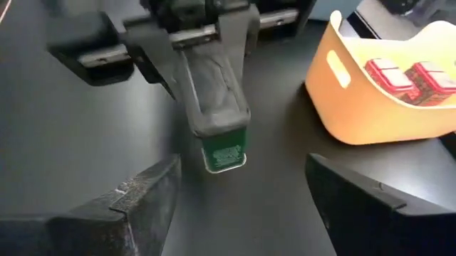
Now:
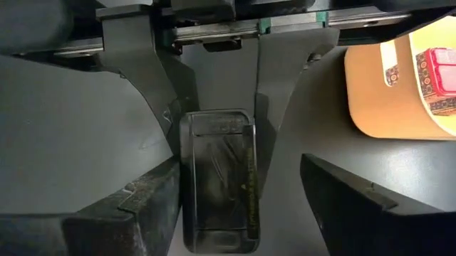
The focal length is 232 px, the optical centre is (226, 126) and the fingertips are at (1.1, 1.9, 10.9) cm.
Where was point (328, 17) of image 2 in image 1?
out of view
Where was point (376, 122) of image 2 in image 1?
[352, 127]
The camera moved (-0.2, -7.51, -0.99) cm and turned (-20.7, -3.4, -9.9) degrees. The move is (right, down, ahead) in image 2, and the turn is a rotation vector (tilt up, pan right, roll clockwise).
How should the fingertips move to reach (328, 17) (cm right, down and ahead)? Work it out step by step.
Same point in image 1: out of view, so can't triangulate
Estimated depth ~ 9.3 cm
Right of the camera = (x - centre x) * depth / focal length = (328 - 226) * 9.3 / 232 = 4.1 cm
Down from the camera = (y - centre y) * depth / focal length = (17 - 126) * 9.3 / 232 = -4.4 cm
Offset = (right, down, depth) - fingertips = (4.1, -4.4, 9.3) - (1.1, 1.9, 10.9) = (3.0, -6.3, -1.6) cm
Between the fingers? no
